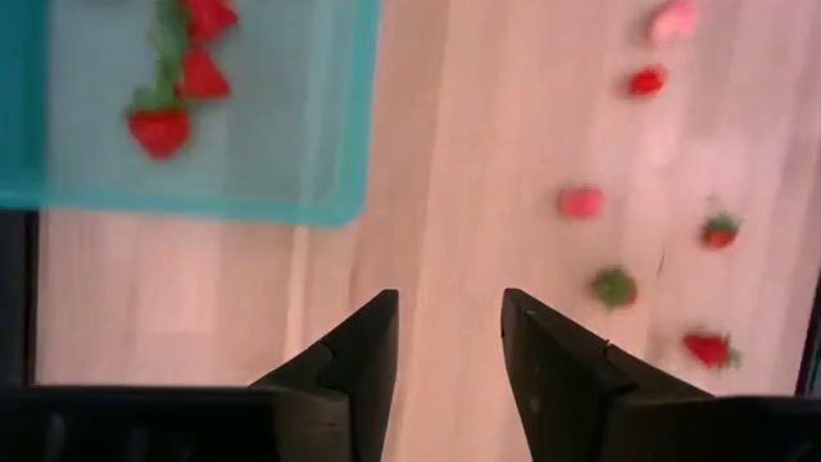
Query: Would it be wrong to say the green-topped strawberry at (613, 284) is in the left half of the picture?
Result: Yes
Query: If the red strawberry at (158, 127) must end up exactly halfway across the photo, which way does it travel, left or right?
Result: Right
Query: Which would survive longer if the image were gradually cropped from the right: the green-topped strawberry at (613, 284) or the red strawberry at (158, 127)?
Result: The red strawberry
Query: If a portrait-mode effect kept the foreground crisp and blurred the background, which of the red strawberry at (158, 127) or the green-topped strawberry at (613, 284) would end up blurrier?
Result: The green-topped strawberry
